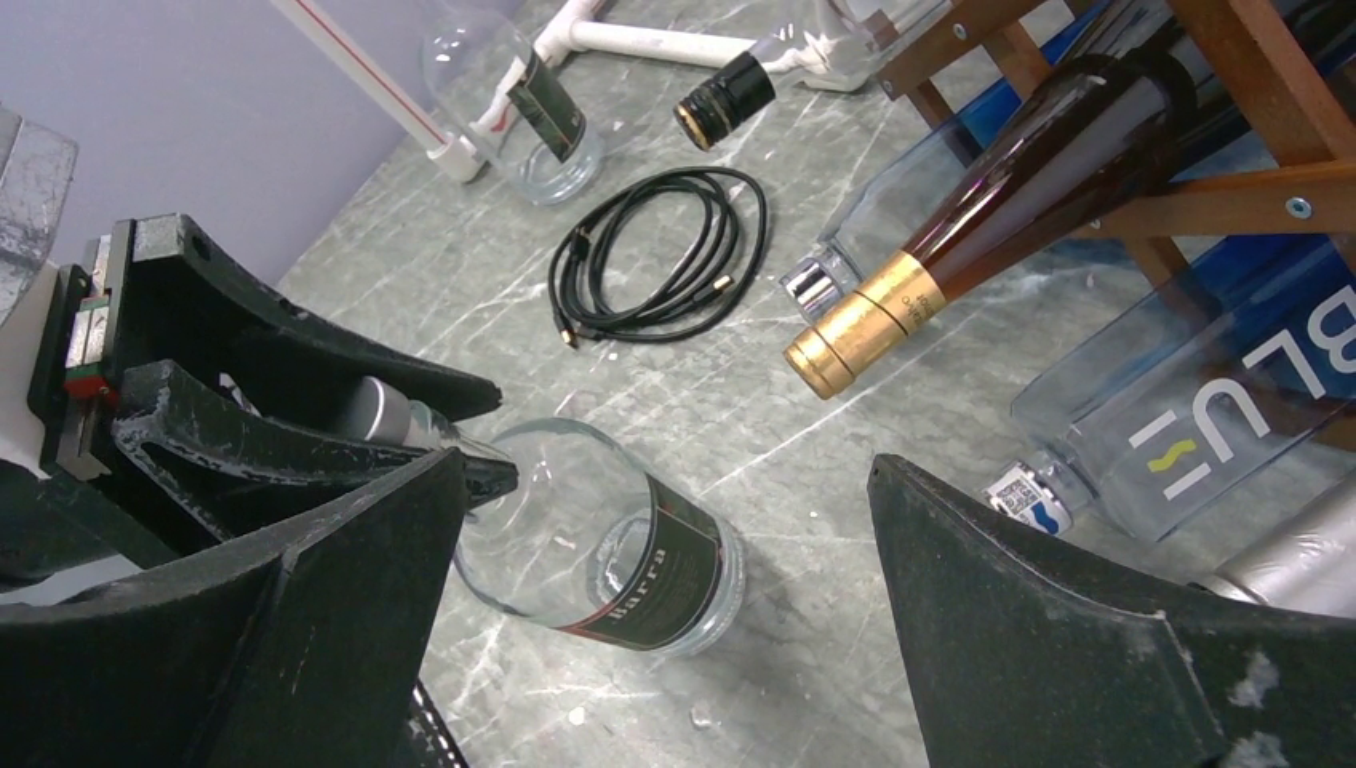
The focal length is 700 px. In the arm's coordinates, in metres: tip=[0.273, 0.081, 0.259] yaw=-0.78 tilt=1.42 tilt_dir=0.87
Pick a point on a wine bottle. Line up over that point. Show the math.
Wine bottle: pixel (1128, 112)
Where the gripper would land: (901, 651)
Gap right in the picture ~ 0.134 m
Gap up in the picture ~ 0.148 m
Picture right, in the arm's axes = (cos(yaw), sin(yaw)) = (cos(-0.78), sin(-0.78)) = (0.711, -0.703)
Picture up, in the arm's axes = (-sin(yaw), cos(yaw)) = (0.703, 0.711)
Move = gap right * picture right + gap up * picture up = 0.134 * (0.711, -0.703) + 0.148 * (0.703, 0.711) = (0.199, 0.011) m
Goal = tip + move = (0.273, 0.081) + (0.199, 0.011) = (0.472, 0.092) m
Length of the move = sqrt(0.199**2 + 0.011**2) = 0.199 m
Already lined up (within 0.02 m)? 0.199 >= 0.02, so no
